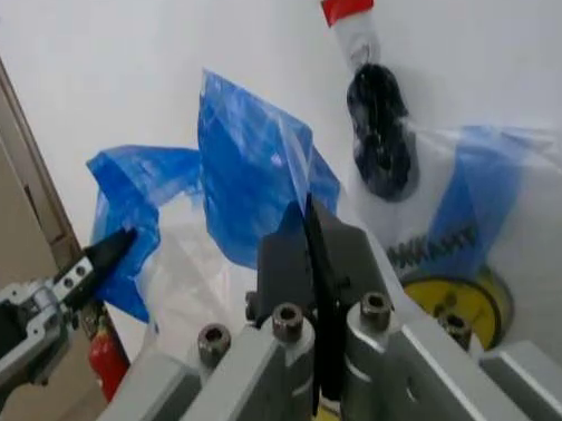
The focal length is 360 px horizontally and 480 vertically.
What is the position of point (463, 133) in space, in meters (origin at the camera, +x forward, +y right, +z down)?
(0.394, 0.194, -0.062)

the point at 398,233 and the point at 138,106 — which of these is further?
the point at 138,106

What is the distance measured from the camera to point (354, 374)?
0.09 meters

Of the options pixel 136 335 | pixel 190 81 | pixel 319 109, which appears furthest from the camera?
pixel 136 335

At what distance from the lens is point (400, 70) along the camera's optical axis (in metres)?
0.42

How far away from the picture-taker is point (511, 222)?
1.287ft

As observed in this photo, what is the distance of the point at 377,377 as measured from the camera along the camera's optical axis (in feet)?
0.29

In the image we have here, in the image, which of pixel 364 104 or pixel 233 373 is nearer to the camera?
pixel 233 373

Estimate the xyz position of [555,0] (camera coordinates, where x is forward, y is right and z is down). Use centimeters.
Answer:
(33.7, 24.8, -14.2)

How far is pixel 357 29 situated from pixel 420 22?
2.74 inches

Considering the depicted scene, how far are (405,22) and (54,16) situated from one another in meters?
0.64

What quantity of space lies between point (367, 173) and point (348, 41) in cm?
11.9

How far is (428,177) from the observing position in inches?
16.27

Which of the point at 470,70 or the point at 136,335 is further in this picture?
the point at 136,335

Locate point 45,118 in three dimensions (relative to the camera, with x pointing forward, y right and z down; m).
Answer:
(0.775, -0.523, -0.152)

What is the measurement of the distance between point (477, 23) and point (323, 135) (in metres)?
0.19

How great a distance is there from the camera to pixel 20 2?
2.298 feet

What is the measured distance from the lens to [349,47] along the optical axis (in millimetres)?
435

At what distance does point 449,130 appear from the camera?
40.1 centimetres

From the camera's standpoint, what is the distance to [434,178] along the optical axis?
0.41 metres

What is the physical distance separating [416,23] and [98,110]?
1.885 feet

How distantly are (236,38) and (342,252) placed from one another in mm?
441

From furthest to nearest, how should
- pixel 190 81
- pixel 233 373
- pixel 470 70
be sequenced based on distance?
pixel 190 81
pixel 470 70
pixel 233 373
